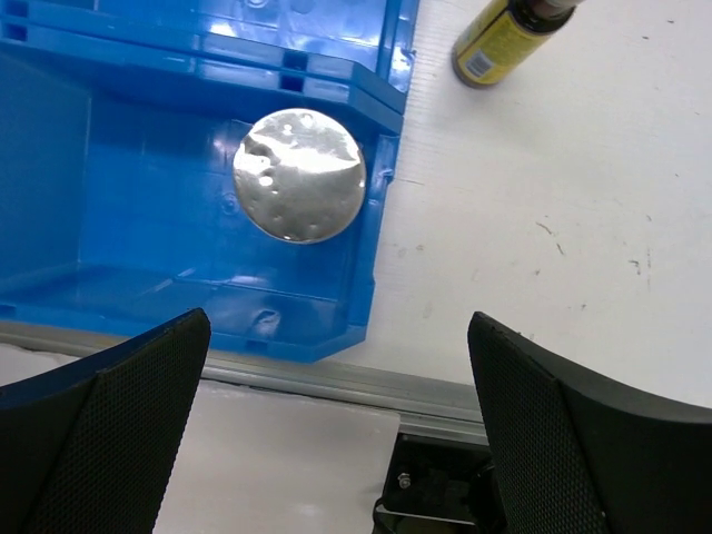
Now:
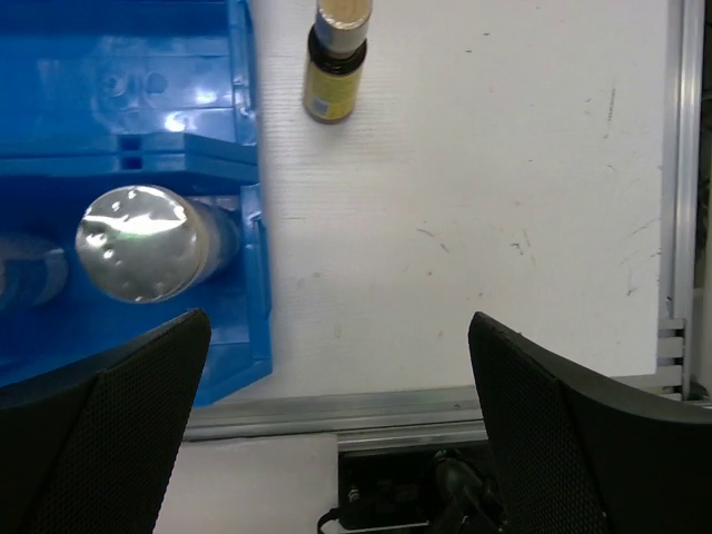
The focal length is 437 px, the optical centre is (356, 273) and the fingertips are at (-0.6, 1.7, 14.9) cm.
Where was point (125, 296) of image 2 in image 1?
[273, 231]
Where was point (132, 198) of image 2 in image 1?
[307, 125]
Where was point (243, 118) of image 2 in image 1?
[400, 61]
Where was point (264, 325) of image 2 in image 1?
[368, 290]
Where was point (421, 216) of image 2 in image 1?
[544, 209]
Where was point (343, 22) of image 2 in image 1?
out of view
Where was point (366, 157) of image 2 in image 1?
[503, 133]
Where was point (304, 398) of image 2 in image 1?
[384, 372]
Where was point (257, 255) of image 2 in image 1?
[379, 214]
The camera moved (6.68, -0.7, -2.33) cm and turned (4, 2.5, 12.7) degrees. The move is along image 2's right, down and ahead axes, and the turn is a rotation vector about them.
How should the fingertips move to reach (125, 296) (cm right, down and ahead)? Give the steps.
Same point in image 1: (273, 231)
Lens distortion: small
With the camera's turn undone = (273, 231) rotated by (-4, -2.5, -12.7) degrees = (250, 283)
Parallax in x = 250 - 125 = 125 px
Pixels from centre = 250 - 356 = -106 px
Depth = (focal length × move right - pixels from centre × move ahead) / parallax = (437 × 6.68 - (-106) × (-2.33)) / 125 = (2919.16 - 246.98) / 125 = 2672.18 / 125 = 21.4 cm
Right of the camera = (x - centre x) × depth / focal length = (125 - 356) × 21.4 / 437 = -11.3 cm
Down from the camera = (y - centre y) × depth / focal length = (296 - 273) × 21.4 / 437 = 1.1 cm
From the fingertips = (right, down, depth) - fingertips = (-11.3, 1.1, 21.4) - (-0.6, 1.7, 14.9) = (-10.7, -0.6, 6.5) cm
Would closing now pinch that exact spot? no
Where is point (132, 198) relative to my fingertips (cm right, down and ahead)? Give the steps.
Same point in image 1: (307, 125)
Lens distortion: small
With the camera's turn undone = (307, 125) rotated by (-4, -2.5, -12.7) degrees = (261, 173)
Parallax in x = 261 - 132 = 129 px
Pixels from centre = 261 - 356 = -95 px
Depth = (focal length × move right - pixels from centre × move ahead) / parallax = (437 × 6.68 - (-95) × (-2.33)) / 129 = (2919.16 - 221.35) / 129 = 2697.81 / 129 = 20.9 cm
Right of the camera = (x - centre x) × depth / focal length = (132 - 356) × 20.9 / 437 = -10.7 cm
Down from the camera = (y - centre y) × depth / focal length = (198 - 273) × 20.9 / 437 = -3.6 cm
From the fingertips = (right, down, depth) - fingertips = (-10.7, -3.6, 20.9) - (-0.6, 1.7, 14.9) = (-10.1, -5.3, 6.0) cm
Would closing now pinch that exact spot? no
